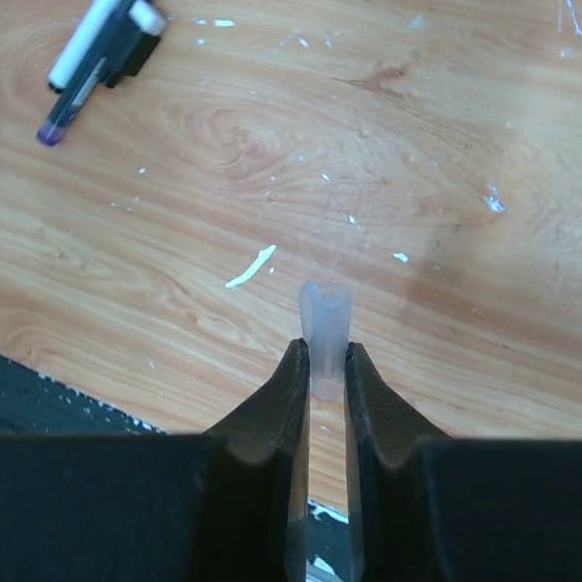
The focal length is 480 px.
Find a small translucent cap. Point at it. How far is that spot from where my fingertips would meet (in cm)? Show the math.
Where the fingertips would meet: at (312, 353), depth ≈ 14.9 cm
Small translucent cap: at (326, 321), depth ≈ 13.8 cm
Forward = object depth − fingertip depth = 13.8 − 14.9 = -1.1 cm
Right of the fingertips ≈ 0.4 cm
Down from the fingertips ≈ -1.1 cm
Straight-line distance = √(forward² + right² + down²) = √((-1.1)² + 0.4² + (-1.1)²) = 1.6 cm
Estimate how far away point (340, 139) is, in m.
0.198
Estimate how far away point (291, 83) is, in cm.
19.9
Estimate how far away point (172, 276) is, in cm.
24.1
